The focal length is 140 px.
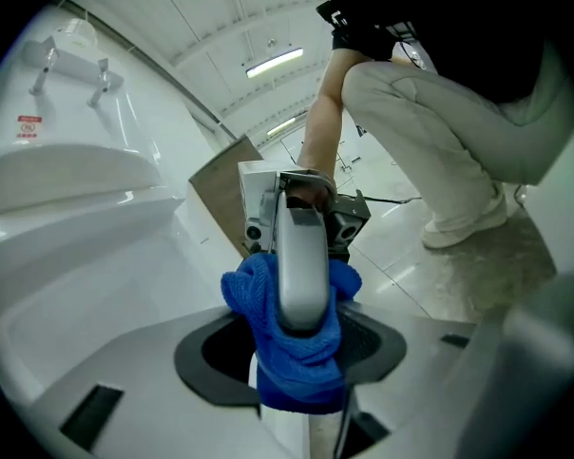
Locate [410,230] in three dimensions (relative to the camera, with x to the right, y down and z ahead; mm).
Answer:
(423, 3, 405)

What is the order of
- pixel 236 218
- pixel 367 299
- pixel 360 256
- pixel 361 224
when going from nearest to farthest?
pixel 361 224 → pixel 367 299 → pixel 360 256 → pixel 236 218

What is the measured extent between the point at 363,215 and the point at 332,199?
0.04m

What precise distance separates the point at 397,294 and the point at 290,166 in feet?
1.16

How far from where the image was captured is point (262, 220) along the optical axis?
0.15 m

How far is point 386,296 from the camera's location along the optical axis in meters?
0.28

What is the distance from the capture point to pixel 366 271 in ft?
1.28

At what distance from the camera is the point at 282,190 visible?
128 millimetres

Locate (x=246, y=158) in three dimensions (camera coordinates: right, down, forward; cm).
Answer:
(-23.7, -42.0, 77.7)

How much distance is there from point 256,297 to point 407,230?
55.0 centimetres

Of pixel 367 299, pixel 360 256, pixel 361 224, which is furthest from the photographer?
pixel 360 256

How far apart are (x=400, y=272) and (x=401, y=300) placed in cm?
8.8

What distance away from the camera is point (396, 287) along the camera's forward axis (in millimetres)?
282

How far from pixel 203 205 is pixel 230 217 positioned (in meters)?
0.20

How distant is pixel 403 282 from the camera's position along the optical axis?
0.28 meters

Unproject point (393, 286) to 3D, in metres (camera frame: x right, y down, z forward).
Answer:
(0.261, 0.139, 0.290)

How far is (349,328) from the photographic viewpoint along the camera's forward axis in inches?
2.92

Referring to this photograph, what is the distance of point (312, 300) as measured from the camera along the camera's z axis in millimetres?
61

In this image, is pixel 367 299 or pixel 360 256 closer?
pixel 367 299

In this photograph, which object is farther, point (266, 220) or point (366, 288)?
point (366, 288)

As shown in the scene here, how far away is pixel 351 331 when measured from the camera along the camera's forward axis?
73 mm

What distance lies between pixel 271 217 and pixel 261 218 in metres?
0.01
